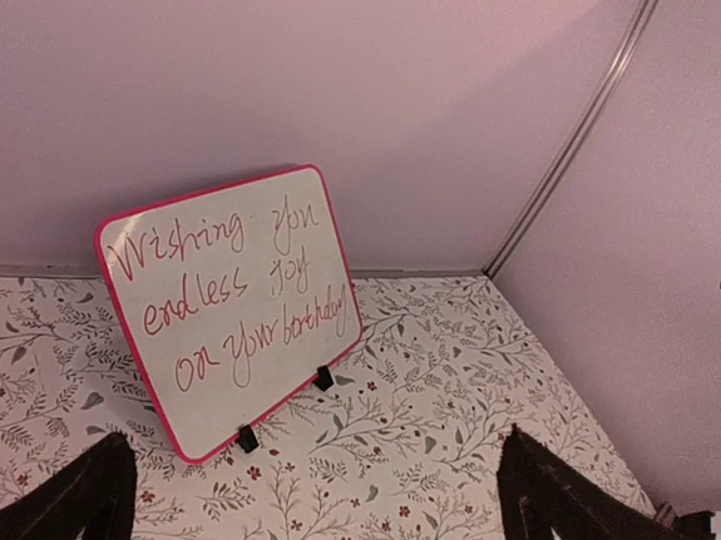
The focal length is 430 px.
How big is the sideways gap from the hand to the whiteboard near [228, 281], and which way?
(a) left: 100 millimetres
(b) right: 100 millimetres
(a) left: 100 millimetres
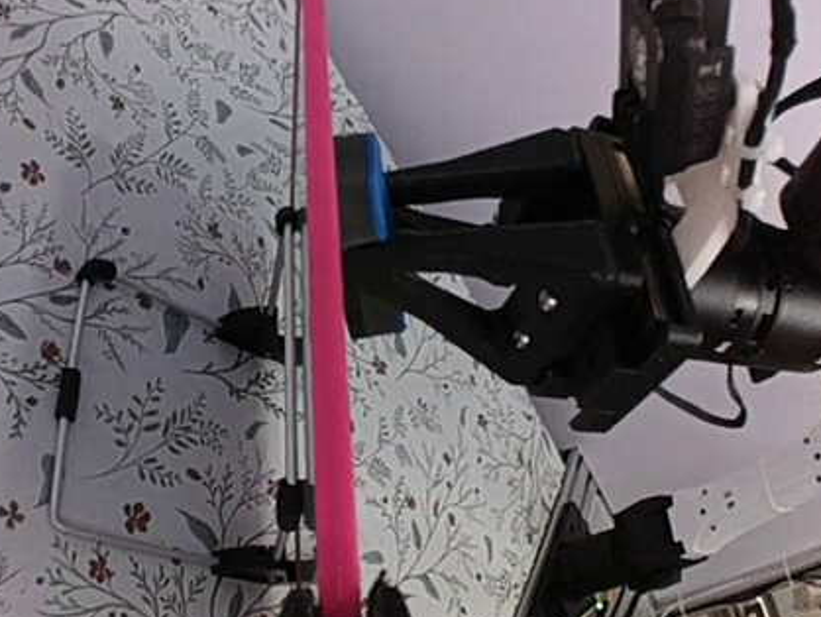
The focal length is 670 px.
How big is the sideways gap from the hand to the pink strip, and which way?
Left: 2 millimetres.
